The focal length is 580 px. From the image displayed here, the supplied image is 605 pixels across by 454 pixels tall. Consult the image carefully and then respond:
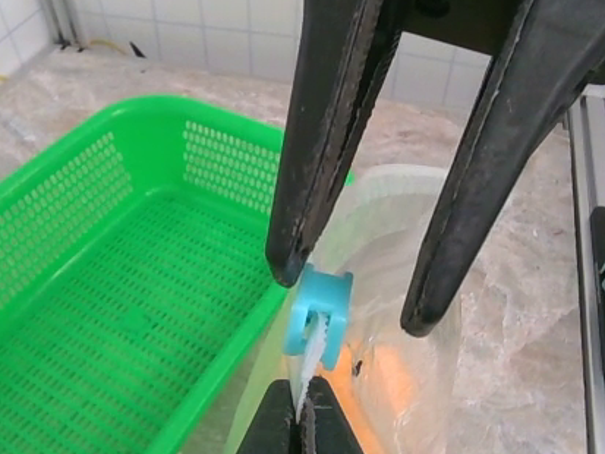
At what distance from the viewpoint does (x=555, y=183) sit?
24.24 inches

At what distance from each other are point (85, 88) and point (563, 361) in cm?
63.4

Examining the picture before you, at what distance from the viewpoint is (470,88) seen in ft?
2.496

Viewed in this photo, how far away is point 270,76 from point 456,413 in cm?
56.4

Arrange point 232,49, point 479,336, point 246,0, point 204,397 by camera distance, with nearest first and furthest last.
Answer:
1. point 204,397
2. point 479,336
3. point 246,0
4. point 232,49

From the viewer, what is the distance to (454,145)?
0.661 m

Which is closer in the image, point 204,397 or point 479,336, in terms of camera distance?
point 204,397

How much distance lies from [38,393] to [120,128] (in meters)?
0.247

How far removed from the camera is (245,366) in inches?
18.12

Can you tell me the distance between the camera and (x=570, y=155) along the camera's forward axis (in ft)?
2.134

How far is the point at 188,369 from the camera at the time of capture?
1.508 ft

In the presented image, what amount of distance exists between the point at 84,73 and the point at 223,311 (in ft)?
1.474

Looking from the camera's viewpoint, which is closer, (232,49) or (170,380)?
(170,380)

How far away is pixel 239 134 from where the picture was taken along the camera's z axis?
0.527 meters

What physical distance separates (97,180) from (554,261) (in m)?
0.436

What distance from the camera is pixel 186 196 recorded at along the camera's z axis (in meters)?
0.593

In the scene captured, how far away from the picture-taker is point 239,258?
539 millimetres

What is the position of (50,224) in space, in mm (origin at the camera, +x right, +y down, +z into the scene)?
(-221, -2, 498)

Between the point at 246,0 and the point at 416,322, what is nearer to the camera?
the point at 416,322

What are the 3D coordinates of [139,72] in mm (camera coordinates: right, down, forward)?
(-221, -210, 769)

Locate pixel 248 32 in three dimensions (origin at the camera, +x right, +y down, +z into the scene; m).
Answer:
(-0.076, -0.272, 0.798)

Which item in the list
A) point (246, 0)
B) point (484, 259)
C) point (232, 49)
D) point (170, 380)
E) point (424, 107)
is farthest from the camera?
point (232, 49)

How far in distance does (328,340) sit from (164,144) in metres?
0.519
